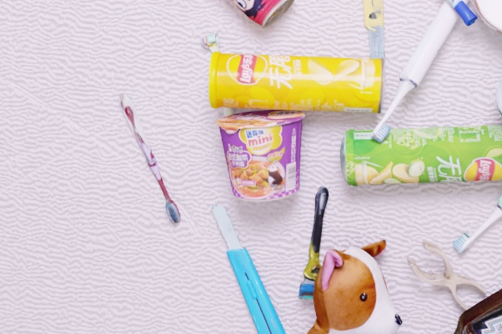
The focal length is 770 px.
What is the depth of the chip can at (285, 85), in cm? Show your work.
Opposite edges: (208, 79), (382, 85)
True size parallel to the image plane ≈ 21.5 cm
Size in pixels = sqrt((382 - 208)^2 + (85 - 79)^2) = 174 px
Distance = focal length * true size / size in pixels = 770 * 21.5 / 174 = 95.1 cm
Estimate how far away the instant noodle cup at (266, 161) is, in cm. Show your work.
Opposite edges: (260, 111), (260, 201)
True size parallel to the image plane ≈ 11.2 cm
Size in pixels = 201 - 111 = 90 px
Distance = focal length * true size / size in pixels = 770 * 11.2 / 90 = 95.8 cm
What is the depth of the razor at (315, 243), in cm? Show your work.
Opposite edges: (325, 187), (305, 299)
True size parallel to the image plane ≈ 14.5 cm
Size in pixels = sqrt((325 - 305)^2 + (299 - 187)^2) = 114 px
Distance = focal length * true size / size in pixels = 770 * 14.5 / 114 = 97.9 cm
